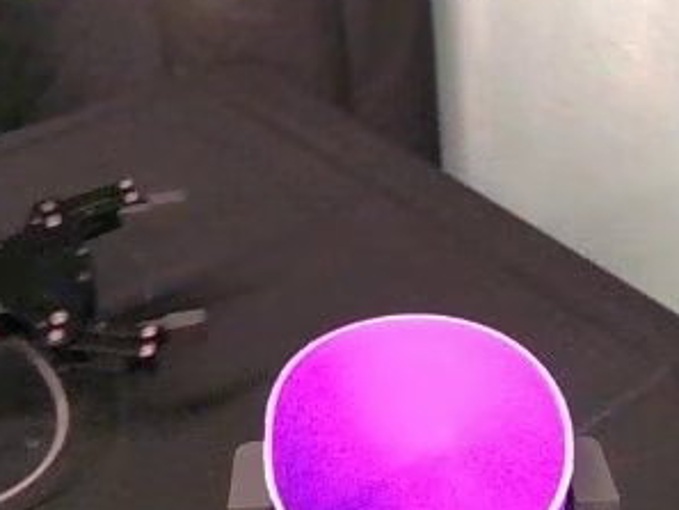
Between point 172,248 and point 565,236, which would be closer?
point 172,248

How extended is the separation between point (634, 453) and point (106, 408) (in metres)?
0.292

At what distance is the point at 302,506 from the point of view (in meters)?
0.170

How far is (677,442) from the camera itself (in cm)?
46.6

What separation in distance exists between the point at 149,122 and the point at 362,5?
0.275 metres

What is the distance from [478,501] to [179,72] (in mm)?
811

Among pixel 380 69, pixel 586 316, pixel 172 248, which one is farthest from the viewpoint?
pixel 380 69

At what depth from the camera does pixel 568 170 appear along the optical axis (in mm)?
1014

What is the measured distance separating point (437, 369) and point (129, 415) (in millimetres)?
384

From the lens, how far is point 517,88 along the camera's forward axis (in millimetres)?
1037

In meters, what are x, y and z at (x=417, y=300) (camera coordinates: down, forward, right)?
(0.029, 0.584, 0.050)

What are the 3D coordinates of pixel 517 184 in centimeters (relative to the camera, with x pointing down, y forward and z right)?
(-8.9, 111.1, 22.1)

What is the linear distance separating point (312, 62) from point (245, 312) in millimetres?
458

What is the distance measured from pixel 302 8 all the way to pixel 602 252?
431 mm

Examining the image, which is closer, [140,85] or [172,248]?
[172,248]

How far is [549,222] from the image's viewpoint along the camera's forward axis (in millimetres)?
1084

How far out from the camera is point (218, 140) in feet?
2.598

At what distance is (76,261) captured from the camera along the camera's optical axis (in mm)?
449

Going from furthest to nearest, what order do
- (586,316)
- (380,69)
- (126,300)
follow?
(380,69) → (126,300) → (586,316)

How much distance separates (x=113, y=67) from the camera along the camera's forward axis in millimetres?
896

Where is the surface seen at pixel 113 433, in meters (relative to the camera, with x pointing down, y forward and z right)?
(0.099, 0.511, -0.126)

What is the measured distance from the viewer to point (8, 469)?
495 mm

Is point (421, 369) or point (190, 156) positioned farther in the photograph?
point (190, 156)
